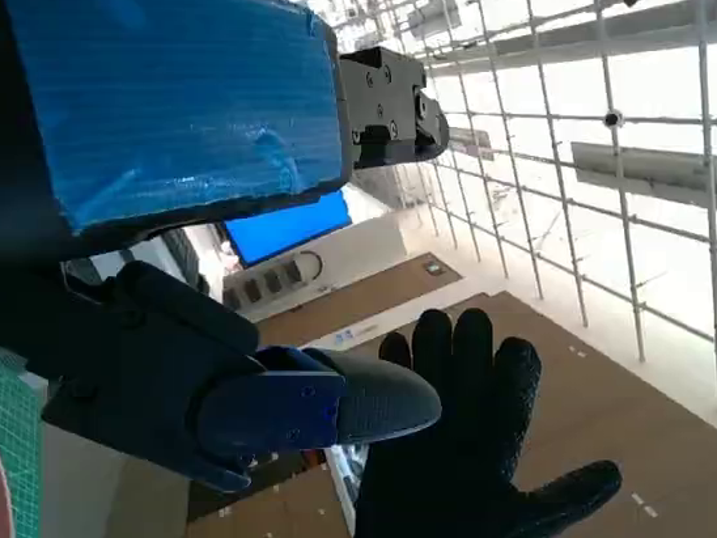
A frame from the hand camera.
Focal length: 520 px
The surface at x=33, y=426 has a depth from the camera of 19.5 inches.
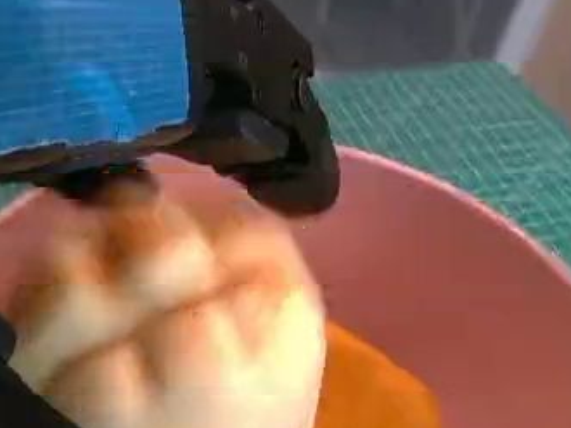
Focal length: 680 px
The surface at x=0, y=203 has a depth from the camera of 13.0 inches.
